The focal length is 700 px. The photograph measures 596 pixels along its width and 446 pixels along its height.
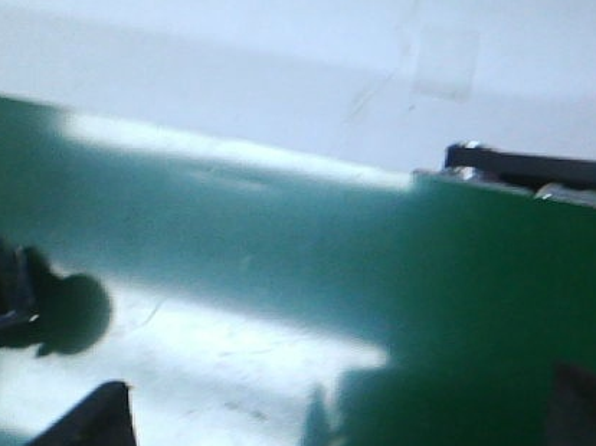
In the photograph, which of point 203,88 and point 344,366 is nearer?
point 344,366

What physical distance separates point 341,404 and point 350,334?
0.088 feet

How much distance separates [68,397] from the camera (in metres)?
0.282

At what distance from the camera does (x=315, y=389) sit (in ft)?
0.882

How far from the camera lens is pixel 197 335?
280 millimetres

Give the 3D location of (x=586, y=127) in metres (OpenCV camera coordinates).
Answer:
(0.146, -0.048, 0.350)

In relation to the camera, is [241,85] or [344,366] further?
[241,85]

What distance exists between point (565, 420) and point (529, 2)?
0.316 m

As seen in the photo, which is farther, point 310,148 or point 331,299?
point 310,148

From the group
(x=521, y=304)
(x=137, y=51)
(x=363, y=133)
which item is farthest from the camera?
(x=137, y=51)

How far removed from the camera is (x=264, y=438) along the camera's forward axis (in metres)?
0.268

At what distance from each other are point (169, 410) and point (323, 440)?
0.061m

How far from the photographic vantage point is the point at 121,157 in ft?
0.988

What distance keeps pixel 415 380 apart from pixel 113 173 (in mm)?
150

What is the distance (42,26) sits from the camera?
1.325 ft

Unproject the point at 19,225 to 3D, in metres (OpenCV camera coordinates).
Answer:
(-0.114, 0.001, 0.301)

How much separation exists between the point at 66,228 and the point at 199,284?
0.061 metres

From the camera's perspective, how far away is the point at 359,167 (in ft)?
0.937

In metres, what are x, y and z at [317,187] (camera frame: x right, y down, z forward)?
(0.008, -0.014, 0.286)

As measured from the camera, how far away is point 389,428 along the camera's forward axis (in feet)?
0.858

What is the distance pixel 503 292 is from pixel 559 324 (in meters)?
0.024

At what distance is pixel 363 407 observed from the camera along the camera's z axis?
0.265 m

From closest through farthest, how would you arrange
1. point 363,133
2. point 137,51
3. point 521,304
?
point 521,304 → point 363,133 → point 137,51
